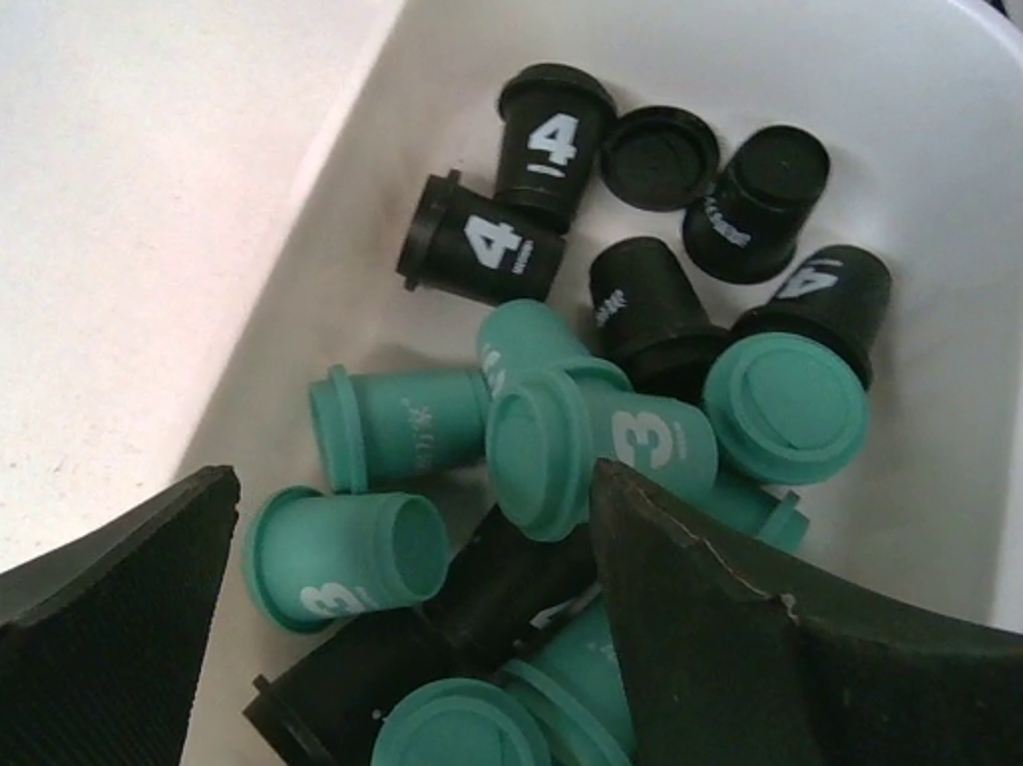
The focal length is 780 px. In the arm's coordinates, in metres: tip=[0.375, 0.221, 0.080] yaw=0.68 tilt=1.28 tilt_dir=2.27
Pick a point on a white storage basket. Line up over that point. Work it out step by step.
White storage basket: pixel (944, 130)
Where the gripper would land: (393, 515)
Gap right in the image ≈ 0.140 m
Gap up in the image ≈ 0.097 m
Image right, in the arm's axes = (cos(yaw), sin(yaw)) = (cos(0.68), sin(0.68)) = (0.778, 0.629)
Image up, in the arm's axes = (-sin(yaw), cos(yaw)) = (-0.629, 0.778)
Move = gap right × image right + gap up × image up = 0.140 × (0.778, 0.629) + 0.097 × (-0.629, 0.778) = (0.048, 0.164) m
New position = tip + move = (0.375, 0.221) + (0.048, 0.164) = (0.423, 0.385) m
Length of the move = √(0.048² + 0.164²) = 0.171 m
Lined up already (within 0.02 m)? 0.171 ≥ 0.02, so no
